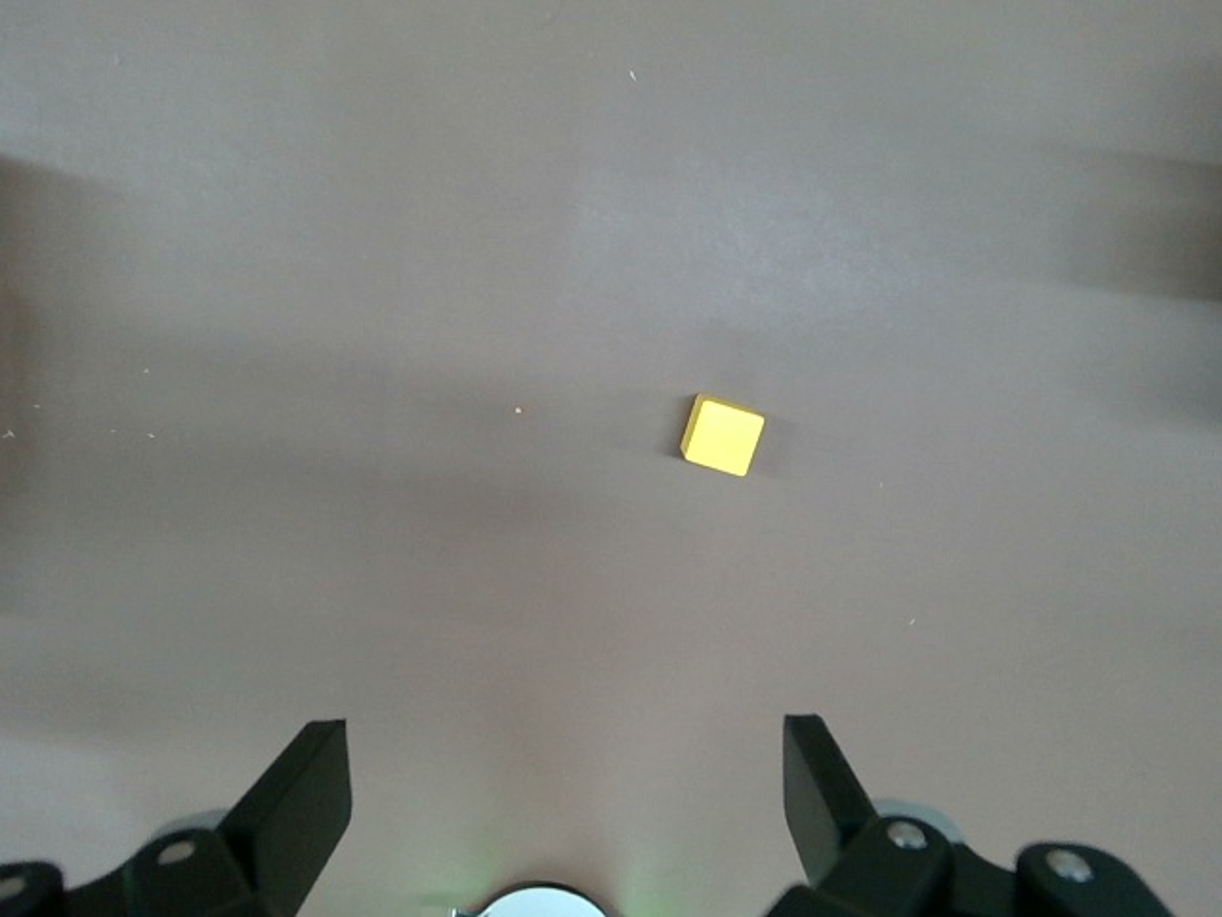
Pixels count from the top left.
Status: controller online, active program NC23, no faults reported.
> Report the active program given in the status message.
Program NC23
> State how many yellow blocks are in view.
One yellow block
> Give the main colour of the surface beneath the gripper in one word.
Grey
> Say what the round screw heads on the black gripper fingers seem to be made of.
Shiny metal
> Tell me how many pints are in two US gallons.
There are 16 US pints in two US gallons.
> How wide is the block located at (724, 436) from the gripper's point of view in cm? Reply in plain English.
The real width of the block located at (724, 436) is roughly 5.8 cm.
